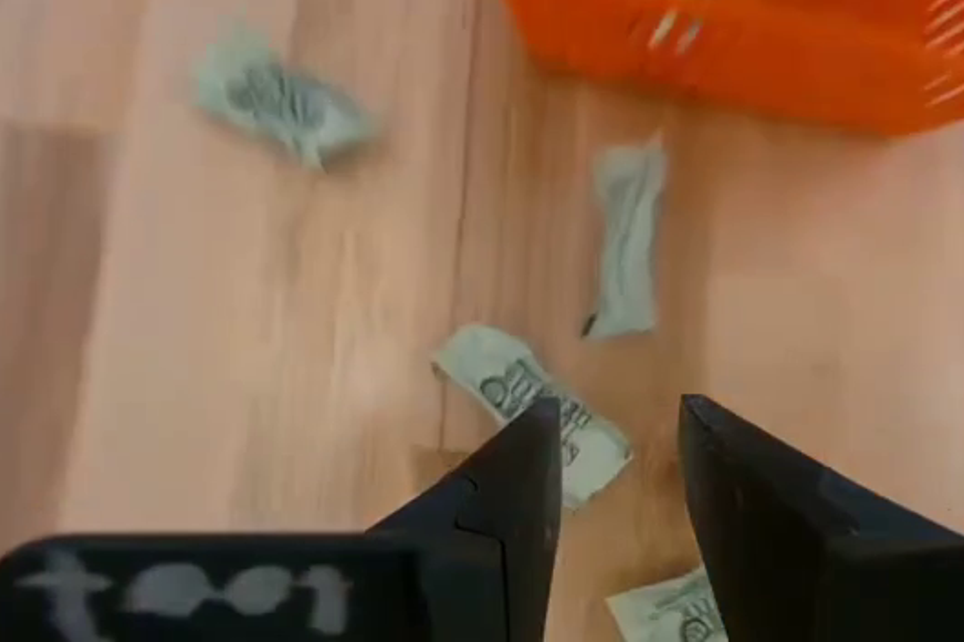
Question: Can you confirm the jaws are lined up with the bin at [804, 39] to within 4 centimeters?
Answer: No

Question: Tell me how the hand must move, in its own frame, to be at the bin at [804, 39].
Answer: Right: 4.2 centimeters, up: 7.0 centimeters, forward: 5.0 centimeters

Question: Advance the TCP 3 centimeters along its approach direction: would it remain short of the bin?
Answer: Yes

